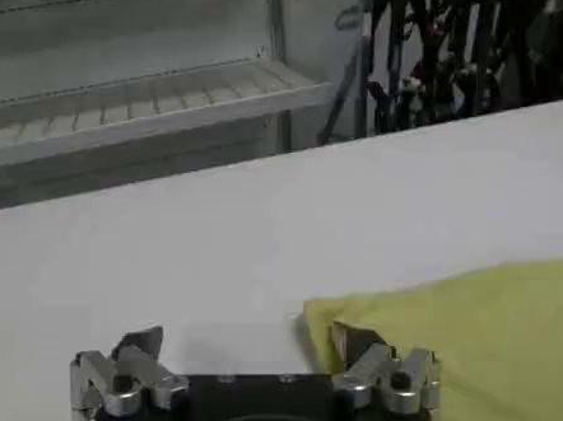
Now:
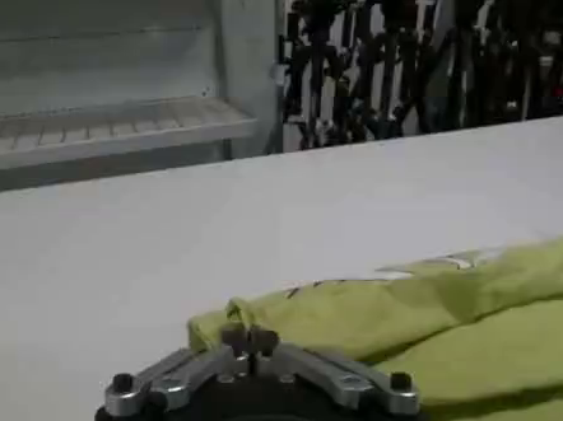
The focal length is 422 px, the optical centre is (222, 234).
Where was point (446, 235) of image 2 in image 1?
out of view
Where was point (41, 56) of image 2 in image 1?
[72, 23]
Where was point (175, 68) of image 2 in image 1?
[224, 26]
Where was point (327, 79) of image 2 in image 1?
[412, 27]
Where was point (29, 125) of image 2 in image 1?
[64, 104]
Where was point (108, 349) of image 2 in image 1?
out of view
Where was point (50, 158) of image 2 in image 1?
[89, 143]
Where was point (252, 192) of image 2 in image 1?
[379, 199]
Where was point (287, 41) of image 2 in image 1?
out of view
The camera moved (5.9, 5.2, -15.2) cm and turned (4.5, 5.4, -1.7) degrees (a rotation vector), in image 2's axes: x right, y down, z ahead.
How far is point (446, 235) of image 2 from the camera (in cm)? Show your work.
Match in image 1: out of view, so can't triangulate
Estimated depth ≈ 39.1 cm
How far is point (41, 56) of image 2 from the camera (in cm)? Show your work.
Match in image 1: (72, 23)
Lens distortion: small
With the camera's turn undone = (72, 23) rotated by (-4.5, -5.4, 1.7) degrees = (38, 51)
Parallax in y = 51 − 56 = -5 px, too small to triangulate
Estimated depth ≈ 119.3 cm
